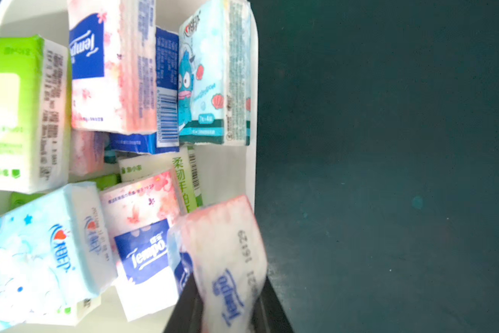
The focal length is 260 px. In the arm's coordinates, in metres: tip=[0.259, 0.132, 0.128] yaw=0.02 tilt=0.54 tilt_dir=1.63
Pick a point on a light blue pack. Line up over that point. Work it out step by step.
Light blue pack: at (35, 259)
Spot straight below the gripper: (233, 293)
Gap right in the picture ≈ -0.101 m
Gap up in the picture ≈ -0.002 m
Picture right, in the arm's axes = (cos(yaw), sin(yaw)) = (cos(0.02), sin(0.02)) = (1.000, 0.020)
Picture up, in the arm's axes = (-sin(yaw), cos(yaw)) = (-0.020, 1.000)
Move = gap right × picture right + gap up × picture up = -0.101 × (1.000, 0.020) + (-0.002) × (-0.020, 1.000) = (-0.101, -0.004) m
Goal = tip + move = (0.259, 0.132) + (-0.101, -0.004) = (0.158, 0.128) m
Distance to move = √((-0.101)² + (-0.004)²) = 0.101 m
Already lined up (within 0.02 m)? 0.101 ≥ 0.02, so no
